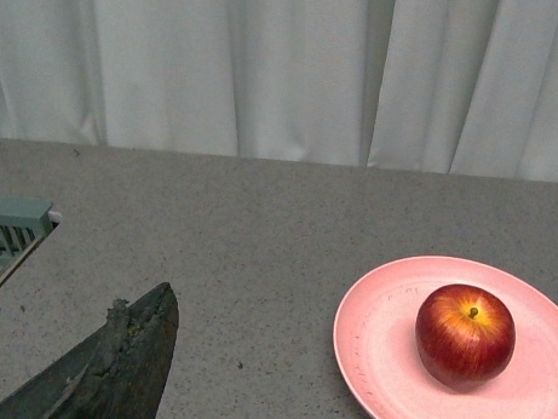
If the arm jogs its gripper a bit to the right in the camera image, does that move it away from or toward the apple? Format: JSON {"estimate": "toward"}
To tow the apple toward the nearer side edge of the picture, do you pull it right? Format: JSON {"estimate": "yes"}
